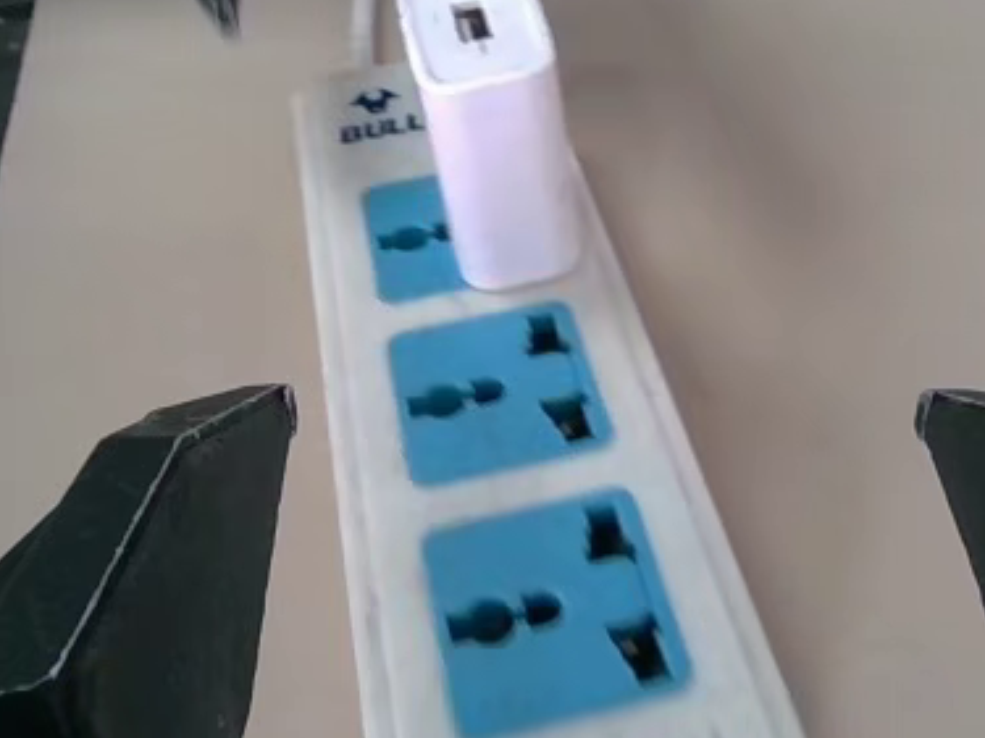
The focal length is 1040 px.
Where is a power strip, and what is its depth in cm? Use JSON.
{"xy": [571, 681], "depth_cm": 15.0}
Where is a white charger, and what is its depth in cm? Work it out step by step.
Pixel: (471, 17)
Endpoints: (429, 137), (560, 106)
Size in pixels = sqrt((560 - 429)^2 + (137 - 106)^2) = 135 px
Physical size: about 2.2 cm
Depth = focal length * physical size / size in pixels = 1040 * 2.2 / 135 = 16.9 cm
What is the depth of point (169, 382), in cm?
23.5
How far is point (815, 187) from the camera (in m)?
0.27
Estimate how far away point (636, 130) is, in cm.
28.5
